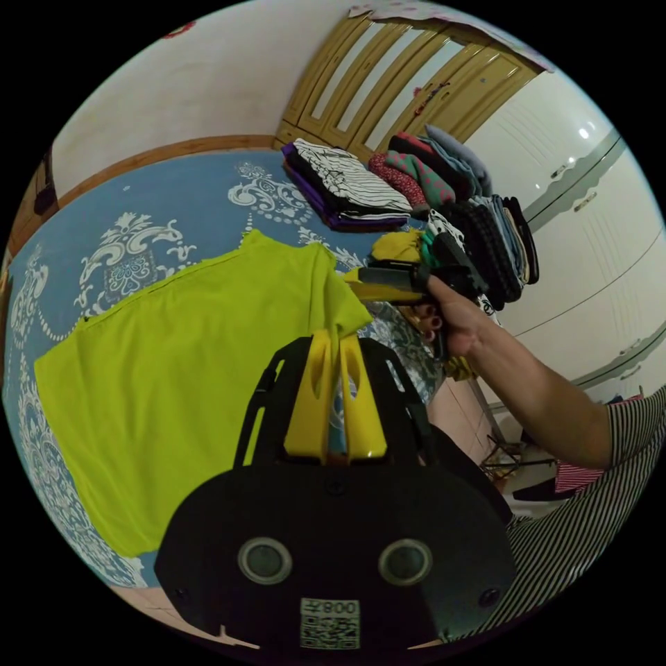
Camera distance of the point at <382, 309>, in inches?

17.8

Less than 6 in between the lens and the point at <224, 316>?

No

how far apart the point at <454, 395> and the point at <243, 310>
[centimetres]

165.8

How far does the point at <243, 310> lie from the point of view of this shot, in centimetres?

29.3

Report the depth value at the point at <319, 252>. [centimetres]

39.9

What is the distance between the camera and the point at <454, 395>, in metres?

1.392

